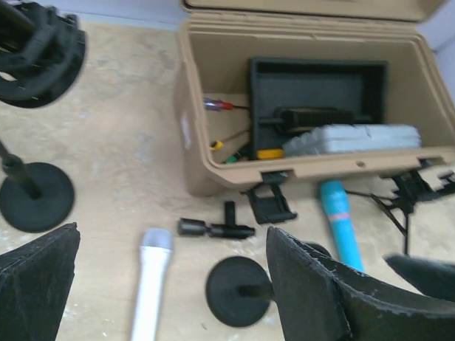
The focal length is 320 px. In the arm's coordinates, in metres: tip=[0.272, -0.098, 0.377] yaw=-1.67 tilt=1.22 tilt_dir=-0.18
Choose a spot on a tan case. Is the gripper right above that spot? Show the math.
Tan case: at (234, 29)
Where the gripper would land: (131, 280)
Gap right in the picture ≈ 0.115 m
Gap up in the picture ≈ 0.339 m
Picture right, in the arm's axes = (cos(yaw), sin(yaw)) = (cos(-1.67), sin(-1.67)) = (-0.099, -0.995)
Picture up, in the arm's axes = (-sin(yaw), cos(yaw)) = (0.995, -0.099)
Move = gap right * picture right + gap up * picture up = 0.115 * (-0.099, -0.995) + 0.339 * (0.995, -0.099) = (0.326, -0.148) m
Goal = tip + move = (0.272, -0.098) + (0.326, -0.148) = (0.598, -0.246) m
Distance to move = sqrt(0.326^2 + (-0.148)^2) = 0.358 m
Lined up (within 0.02 m)? 0.358 >= 0.02, so no
